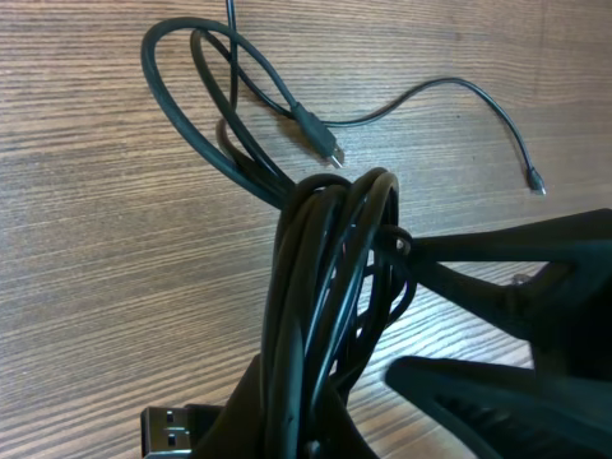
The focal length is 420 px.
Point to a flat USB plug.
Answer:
(168, 427)

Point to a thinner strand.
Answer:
[453,82]

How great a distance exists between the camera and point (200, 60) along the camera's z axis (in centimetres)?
21.0

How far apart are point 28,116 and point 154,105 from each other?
0.055m

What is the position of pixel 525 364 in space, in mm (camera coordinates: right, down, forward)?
(217, 133, 413)

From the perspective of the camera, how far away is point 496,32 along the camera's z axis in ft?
1.030

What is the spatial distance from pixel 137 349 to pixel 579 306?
0.207 m

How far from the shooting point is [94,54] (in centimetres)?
18.6

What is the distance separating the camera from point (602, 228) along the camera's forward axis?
5.77 inches

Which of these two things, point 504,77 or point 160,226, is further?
point 504,77

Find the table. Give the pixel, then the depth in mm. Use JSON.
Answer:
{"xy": [9, 255], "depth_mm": 183}

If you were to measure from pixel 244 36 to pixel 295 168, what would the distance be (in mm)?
78

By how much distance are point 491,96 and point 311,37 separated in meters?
0.163

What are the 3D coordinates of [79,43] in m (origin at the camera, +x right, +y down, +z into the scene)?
(-0.103, -0.084, 0.183)

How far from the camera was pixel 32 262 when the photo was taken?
7.40 inches

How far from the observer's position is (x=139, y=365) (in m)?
0.222

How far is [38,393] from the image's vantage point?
0.199 m

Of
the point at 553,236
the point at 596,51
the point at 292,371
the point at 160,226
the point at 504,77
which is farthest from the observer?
the point at 596,51

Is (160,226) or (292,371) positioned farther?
(160,226)

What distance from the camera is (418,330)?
32.9 centimetres
